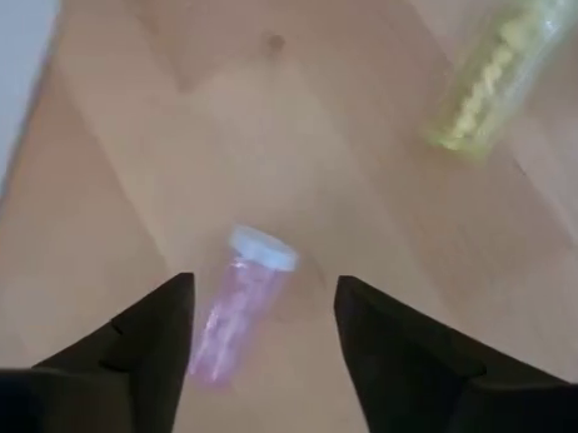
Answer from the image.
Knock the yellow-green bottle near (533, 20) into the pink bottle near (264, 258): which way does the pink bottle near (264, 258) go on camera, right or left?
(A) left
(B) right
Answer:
A
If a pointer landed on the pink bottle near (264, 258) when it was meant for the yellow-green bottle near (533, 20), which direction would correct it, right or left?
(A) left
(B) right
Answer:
B
